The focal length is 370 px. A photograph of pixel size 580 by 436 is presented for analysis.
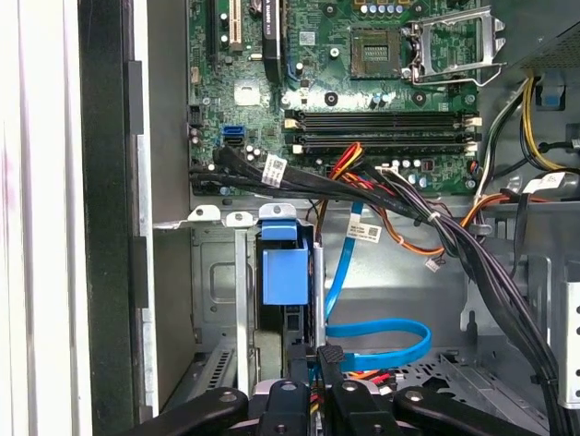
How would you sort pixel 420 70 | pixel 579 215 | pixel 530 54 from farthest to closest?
pixel 420 70, pixel 530 54, pixel 579 215

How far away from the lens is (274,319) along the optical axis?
0.578ft

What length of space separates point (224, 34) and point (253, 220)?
205 mm

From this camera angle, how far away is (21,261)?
1.075 feet

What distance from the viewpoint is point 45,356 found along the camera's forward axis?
330 millimetres

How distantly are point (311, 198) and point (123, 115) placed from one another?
13.3cm

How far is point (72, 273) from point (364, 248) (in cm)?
26.5

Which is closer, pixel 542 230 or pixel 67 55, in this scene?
pixel 542 230

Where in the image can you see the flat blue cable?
[385,359]

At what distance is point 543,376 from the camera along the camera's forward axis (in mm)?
197

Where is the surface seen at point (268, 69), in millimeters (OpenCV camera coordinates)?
(-15, -105, 261)

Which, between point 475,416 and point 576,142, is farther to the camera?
point 576,142

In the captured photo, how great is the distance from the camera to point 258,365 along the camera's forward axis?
0.177 m

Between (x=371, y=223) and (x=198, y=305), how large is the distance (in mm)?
167

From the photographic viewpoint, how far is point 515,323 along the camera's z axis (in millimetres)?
202

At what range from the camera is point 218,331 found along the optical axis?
0.323 metres

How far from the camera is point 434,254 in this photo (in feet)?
1.060

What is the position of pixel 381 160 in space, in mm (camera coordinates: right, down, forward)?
(76, -48, 304)
